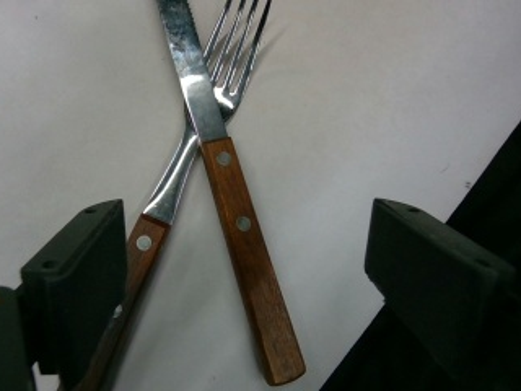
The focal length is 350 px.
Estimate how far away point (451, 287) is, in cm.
6.9
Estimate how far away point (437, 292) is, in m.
0.07
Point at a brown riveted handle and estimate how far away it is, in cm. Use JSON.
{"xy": [259, 287], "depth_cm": 13.4}
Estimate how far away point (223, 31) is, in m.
0.17
